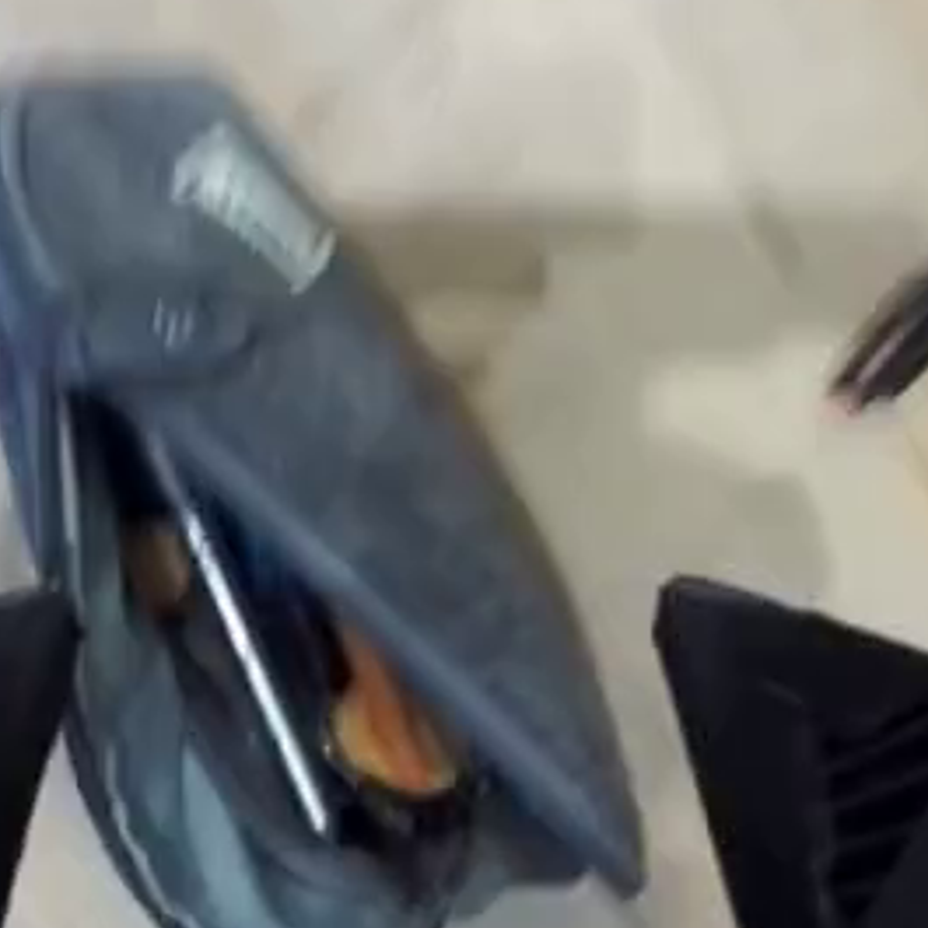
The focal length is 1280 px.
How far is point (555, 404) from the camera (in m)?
0.34
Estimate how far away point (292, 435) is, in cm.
25.7
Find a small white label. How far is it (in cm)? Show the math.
Location: (222, 180)
Edges: (187, 148), (318, 280)
Size in pixels = sqrt((318 - 187)**2 + (280 - 148)**2) = 186 px
True size ~ 4.1 cm
Depth = focal length * true size / size in pixels = 1280 * 4.1 / 186 = 28.2 cm
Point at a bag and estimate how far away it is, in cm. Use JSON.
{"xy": [278, 527], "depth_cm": 25.5}
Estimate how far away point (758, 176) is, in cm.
32.7
